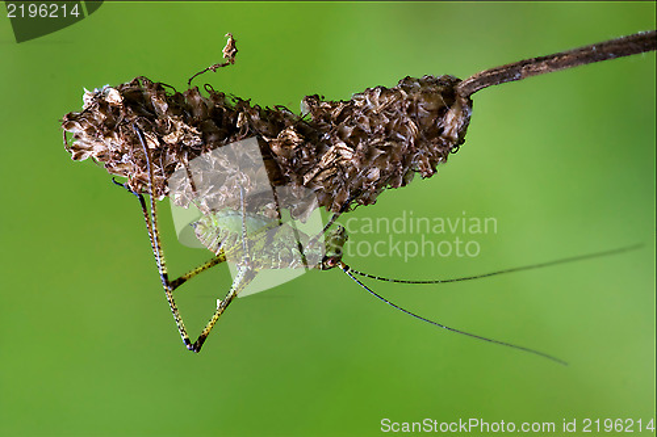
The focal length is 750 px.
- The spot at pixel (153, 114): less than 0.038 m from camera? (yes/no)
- no
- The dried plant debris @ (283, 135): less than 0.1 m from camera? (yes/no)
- yes
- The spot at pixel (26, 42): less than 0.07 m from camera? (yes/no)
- no
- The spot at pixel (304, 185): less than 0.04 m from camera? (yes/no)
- no
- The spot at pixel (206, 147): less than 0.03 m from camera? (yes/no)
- no
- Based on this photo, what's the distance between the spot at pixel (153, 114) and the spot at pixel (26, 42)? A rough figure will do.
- 4 cm
